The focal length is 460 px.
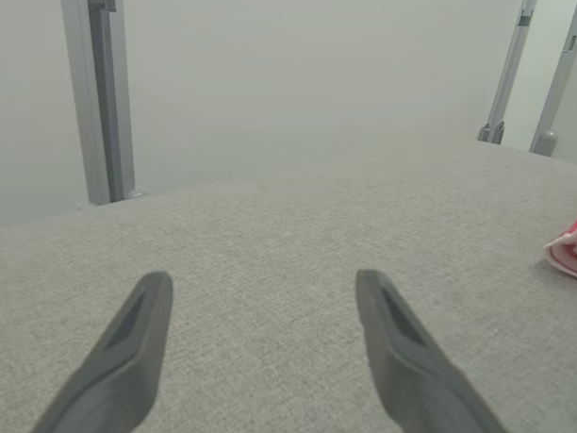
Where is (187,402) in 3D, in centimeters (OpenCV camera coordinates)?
(-3.4, 6.3, 15.0)

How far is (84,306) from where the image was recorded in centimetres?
19.4

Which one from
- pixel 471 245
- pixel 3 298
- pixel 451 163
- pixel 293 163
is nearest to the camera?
pixel 3 298

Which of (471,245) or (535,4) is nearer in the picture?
(471,245)

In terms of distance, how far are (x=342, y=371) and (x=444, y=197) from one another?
0.213 meters

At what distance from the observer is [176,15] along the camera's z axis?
1.969ft

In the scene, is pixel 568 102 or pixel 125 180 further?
pixel 568 102

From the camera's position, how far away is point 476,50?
41.77 inches

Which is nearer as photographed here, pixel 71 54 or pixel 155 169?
pixel 71 54

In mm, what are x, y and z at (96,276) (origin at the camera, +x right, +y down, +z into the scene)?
(-92, 29, 217)

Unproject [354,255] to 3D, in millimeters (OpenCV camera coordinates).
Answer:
(35, 21, 251)

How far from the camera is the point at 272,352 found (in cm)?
17.5

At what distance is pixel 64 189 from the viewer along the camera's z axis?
1.879 ft

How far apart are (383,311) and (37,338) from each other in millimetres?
146

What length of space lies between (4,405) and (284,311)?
0.109 meters

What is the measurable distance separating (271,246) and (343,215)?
68 millimetres

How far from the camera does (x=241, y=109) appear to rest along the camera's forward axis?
0.719m

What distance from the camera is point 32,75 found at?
1.654ft

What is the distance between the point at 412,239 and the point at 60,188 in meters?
0.464

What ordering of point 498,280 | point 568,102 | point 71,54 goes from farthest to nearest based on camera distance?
point 568,102 > point 71,54 > point 498,280

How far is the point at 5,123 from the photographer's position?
1.644 feet

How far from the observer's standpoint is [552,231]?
11.86 inches

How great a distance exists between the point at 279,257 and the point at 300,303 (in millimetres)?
43
